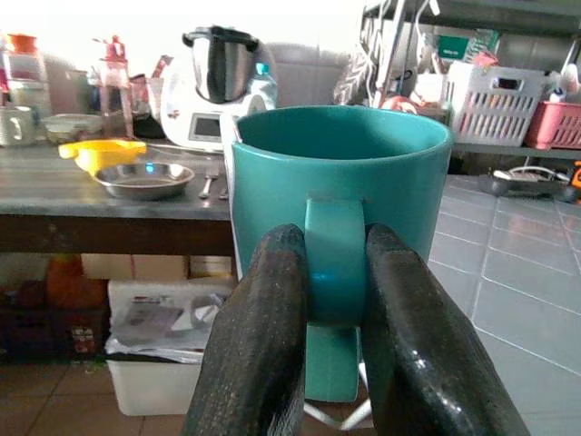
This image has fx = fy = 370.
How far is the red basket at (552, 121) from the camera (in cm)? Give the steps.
Real size ≈ 12.1 cm
Opposite edges: (552, 103), (552, 147)
Apparent size = 147 − 103 = 44 px
Depth = focal length × real size / apparent size = 370 × 12.1 / 44 = 101.8 cm
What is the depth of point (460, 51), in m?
1.111
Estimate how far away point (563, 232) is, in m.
0.600
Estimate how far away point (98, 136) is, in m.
0.972
